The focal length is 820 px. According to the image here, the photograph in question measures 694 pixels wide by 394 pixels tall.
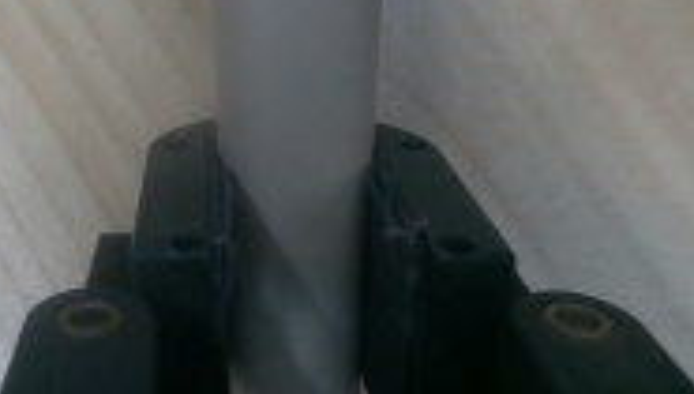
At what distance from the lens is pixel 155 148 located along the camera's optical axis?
0.301 ft

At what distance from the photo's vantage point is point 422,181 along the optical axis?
0.294 feet

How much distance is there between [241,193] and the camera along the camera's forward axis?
87 mm

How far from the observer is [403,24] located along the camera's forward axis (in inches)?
5.22

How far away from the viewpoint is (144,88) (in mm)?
122

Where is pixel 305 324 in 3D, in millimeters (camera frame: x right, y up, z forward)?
(-5, -14, 89)

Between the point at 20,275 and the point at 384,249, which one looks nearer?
the point at 384,249

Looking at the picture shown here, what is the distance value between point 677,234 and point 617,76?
1.05 inches

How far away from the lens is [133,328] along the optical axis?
6.8cm

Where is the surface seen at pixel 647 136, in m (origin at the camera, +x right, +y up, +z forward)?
(0.047, 0.010, 0.141)

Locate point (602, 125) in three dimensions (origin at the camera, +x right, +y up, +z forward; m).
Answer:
(0.040, 0.012, 0.139)

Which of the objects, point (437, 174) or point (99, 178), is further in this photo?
point (99, 178)

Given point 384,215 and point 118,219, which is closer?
point 384,215

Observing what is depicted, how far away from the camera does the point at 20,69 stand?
0.118m

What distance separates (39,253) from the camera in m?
0.116

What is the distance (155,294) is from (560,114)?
0.277ft

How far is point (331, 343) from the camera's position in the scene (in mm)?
91

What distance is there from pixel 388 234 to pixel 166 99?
0.053 meters

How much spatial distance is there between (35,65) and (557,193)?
8.4 centimetres

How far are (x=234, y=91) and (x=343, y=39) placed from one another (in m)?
0.012

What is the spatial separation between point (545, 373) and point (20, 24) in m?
0.091
